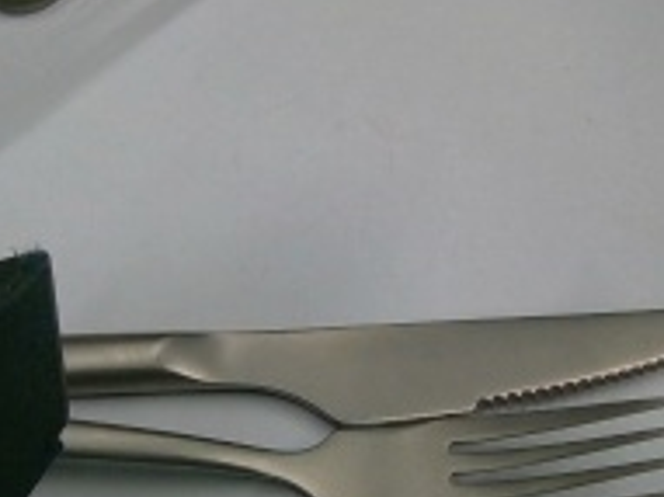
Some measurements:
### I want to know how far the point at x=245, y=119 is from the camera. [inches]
7.7 in

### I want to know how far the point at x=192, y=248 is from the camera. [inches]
6.7 in

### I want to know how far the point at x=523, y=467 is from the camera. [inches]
5.6 in

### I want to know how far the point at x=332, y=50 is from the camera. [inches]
8.5 in

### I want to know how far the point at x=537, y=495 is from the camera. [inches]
5.5 in

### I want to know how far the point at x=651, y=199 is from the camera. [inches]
7.4 in

